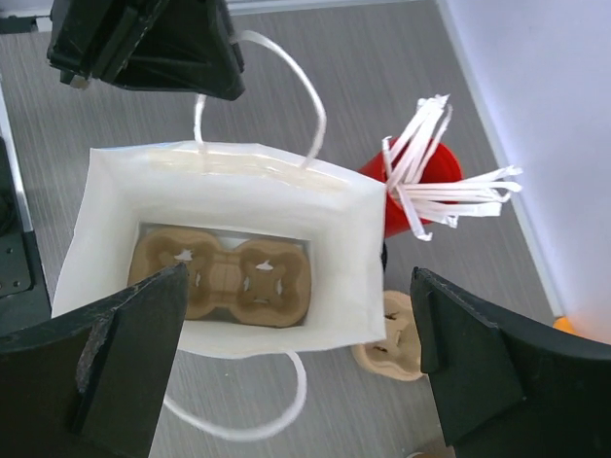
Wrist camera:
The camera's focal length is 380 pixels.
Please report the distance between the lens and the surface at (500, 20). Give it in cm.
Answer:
63.0
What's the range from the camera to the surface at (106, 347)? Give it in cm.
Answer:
8.7
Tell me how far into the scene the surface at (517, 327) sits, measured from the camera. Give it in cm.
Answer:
8.5
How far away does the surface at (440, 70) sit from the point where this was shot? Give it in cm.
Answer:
66.7
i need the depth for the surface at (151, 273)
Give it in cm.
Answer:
45.2
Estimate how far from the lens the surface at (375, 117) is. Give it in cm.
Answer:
61.2
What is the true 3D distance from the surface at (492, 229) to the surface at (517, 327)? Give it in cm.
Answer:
60.8
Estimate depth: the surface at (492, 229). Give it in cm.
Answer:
63.2
